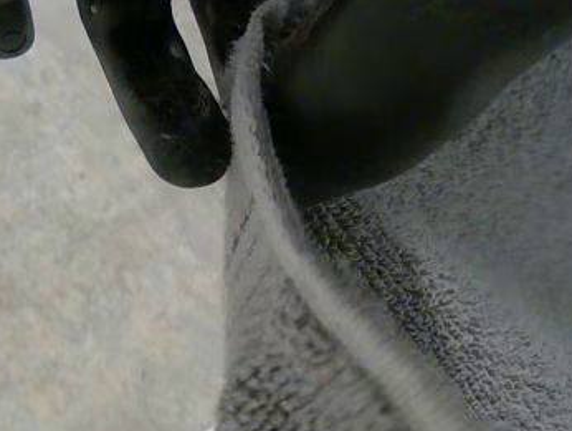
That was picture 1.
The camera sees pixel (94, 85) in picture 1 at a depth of 69 cm.
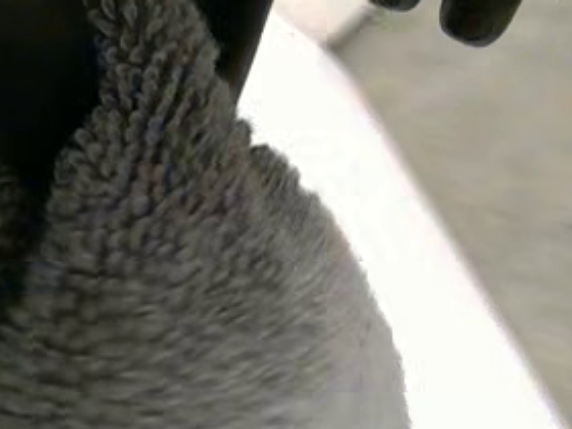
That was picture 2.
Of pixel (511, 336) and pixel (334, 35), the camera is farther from pixel (334, 35).
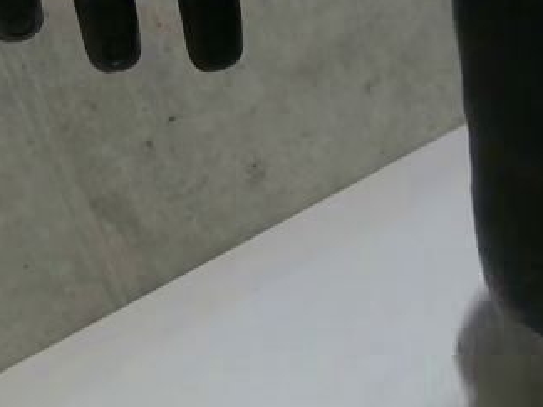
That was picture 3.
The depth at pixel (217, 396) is 44 cm.
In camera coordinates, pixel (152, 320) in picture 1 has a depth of 71 cm.
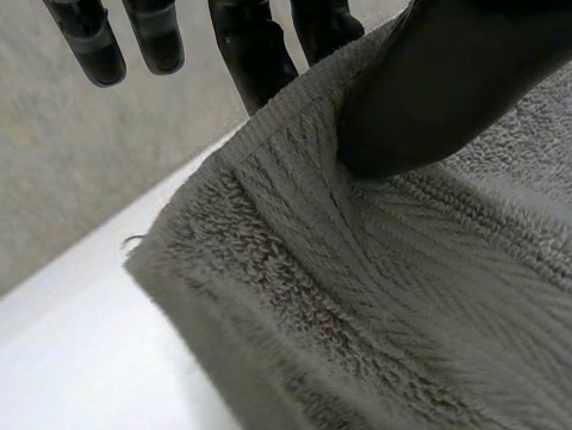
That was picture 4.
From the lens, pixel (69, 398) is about 35 cm away.
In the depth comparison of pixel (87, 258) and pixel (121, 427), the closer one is pixel (121, 427).
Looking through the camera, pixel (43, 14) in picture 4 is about 53 cm away.
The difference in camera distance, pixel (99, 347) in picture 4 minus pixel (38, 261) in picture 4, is -22 cm.
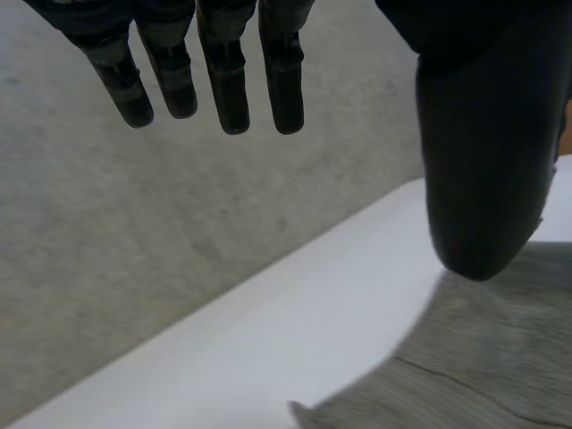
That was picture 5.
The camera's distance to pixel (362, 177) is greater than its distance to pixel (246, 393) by 55 cm.
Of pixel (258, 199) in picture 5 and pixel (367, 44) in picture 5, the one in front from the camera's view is pixel (258, 199) in picture 5.
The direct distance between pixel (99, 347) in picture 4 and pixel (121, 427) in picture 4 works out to 10 cm.
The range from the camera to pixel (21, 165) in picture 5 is 56 cm.
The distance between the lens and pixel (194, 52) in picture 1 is 75 cm.
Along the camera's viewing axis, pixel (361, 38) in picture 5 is 94 cm out.
